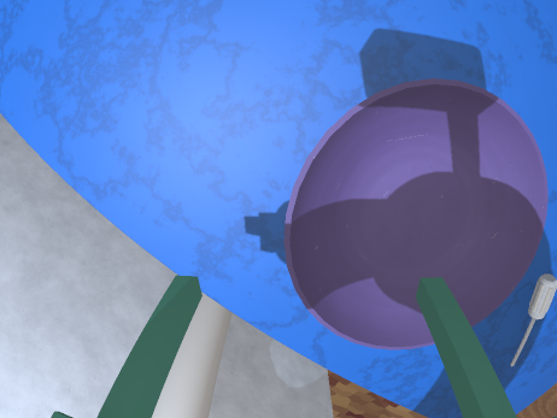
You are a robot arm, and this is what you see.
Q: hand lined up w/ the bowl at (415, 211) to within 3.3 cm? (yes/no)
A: No
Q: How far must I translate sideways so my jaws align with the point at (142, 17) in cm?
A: 10.6 cm left.
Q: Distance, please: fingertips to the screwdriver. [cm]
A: 25.5 cm in a straight line.
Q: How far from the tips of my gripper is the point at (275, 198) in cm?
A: Close to 8.0 cm.
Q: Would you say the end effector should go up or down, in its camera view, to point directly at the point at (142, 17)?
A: Move up in the image.
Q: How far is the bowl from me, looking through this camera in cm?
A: Somewhere near 19.3 cm.
